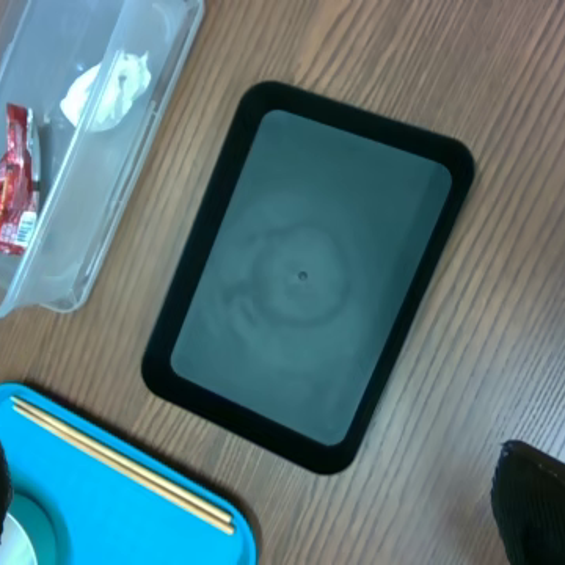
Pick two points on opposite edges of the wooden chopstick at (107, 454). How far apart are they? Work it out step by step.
Actual span ≈ 23.9 cm
Edge pixels: (14, 402), (233, 526)
Apparent span = sqrt((233 - 14)^2 + (526 - 402)^2) = 252 px
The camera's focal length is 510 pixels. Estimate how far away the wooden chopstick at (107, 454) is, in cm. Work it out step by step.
Depth = focal length * actual span / apparent span = 510 * 23.9 / 252 = 48.4 cm
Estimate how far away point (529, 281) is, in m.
0.390
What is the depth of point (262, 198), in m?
0.437
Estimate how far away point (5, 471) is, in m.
0.094
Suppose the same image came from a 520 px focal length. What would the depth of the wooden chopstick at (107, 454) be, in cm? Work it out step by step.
Depth = focal length * actual span / apparent span = 520 * 23.9 / 252 = 49.3 cm
